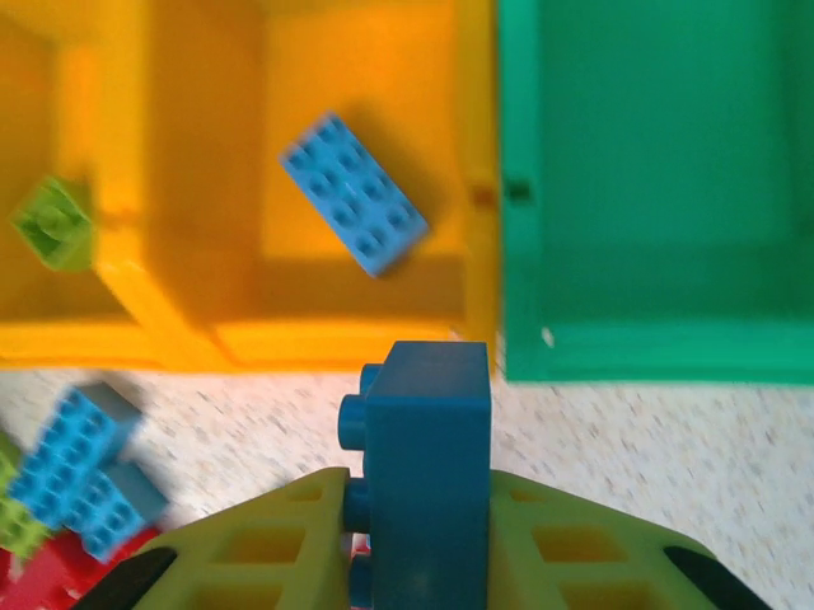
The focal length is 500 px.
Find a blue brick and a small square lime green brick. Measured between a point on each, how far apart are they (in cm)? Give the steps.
Blue brick: pixel (94, 422), depth: about 23.0 cm
Small square lime green brick: pixel (52, 219), depth: about 23.3 cm
Gap across the image: about 9.8 cm
Depth gap = 23.3 - 23.0 = 0.3 cm
Total distance = sqrt(gap across the image^2 + depth gap^2) = sqrt(9.8^2 + 0.3^2) = 9.8 cm
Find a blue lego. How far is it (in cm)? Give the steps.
Position in the image: (332, 168)
Edge pixels: (303, 136), (402, 254)
Apparent span = sqrt((402 - 303)^2 + (254 - 136)^2) = 154 px
True span: about 6.5 cm
Distance = focal length * true span / apparent span = 500 * 6.5 / 154 = 21.1 cm
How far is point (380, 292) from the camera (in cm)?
22.0
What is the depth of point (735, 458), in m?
0.191
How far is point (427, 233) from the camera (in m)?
0.212
